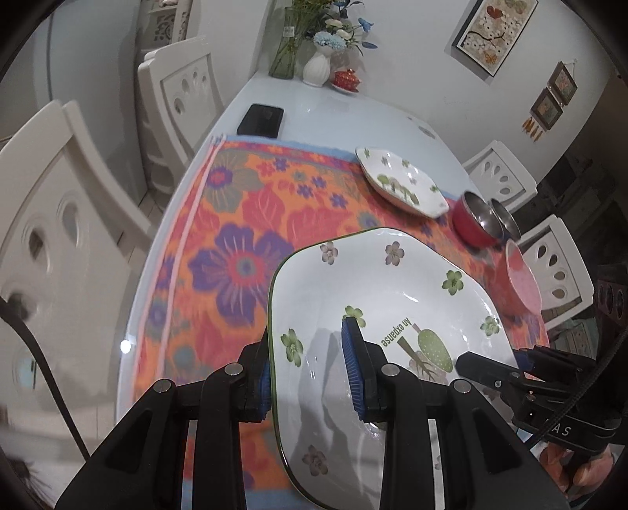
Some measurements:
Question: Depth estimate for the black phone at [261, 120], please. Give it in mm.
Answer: Its depth is about 424 millimeters.

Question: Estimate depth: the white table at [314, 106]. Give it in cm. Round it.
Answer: Close to 57 centimeters.

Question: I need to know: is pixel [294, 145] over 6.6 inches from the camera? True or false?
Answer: true

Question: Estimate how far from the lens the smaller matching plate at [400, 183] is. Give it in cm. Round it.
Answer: Somewhere near 43 centimeters.

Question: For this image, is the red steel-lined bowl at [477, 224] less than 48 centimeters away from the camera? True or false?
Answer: true

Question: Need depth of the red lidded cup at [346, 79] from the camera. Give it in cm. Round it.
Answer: Roughly 68 centimeters from the viewpoint.

